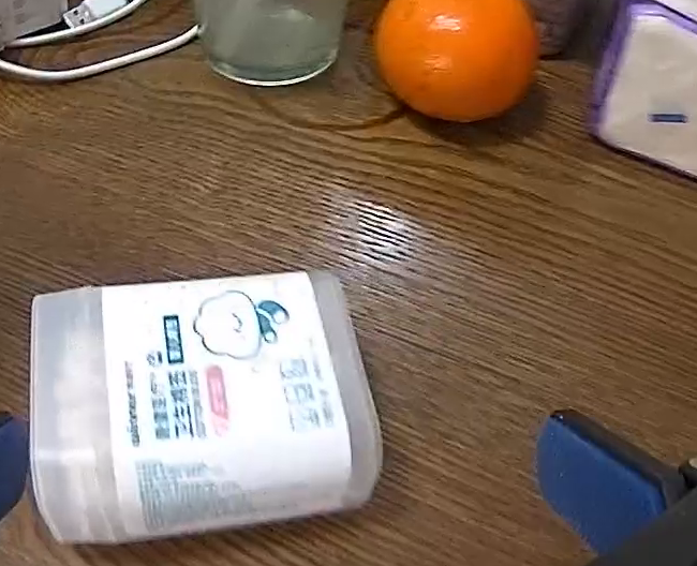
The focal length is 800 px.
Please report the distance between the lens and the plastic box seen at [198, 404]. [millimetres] around 185 mm
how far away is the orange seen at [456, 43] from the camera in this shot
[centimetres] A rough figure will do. around 28 cm
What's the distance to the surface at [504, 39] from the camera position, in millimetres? around 286 mm
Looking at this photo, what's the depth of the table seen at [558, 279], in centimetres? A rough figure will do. around 27 cm
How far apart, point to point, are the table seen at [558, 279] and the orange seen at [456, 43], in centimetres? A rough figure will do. around 9 cm
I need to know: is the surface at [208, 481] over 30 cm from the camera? no
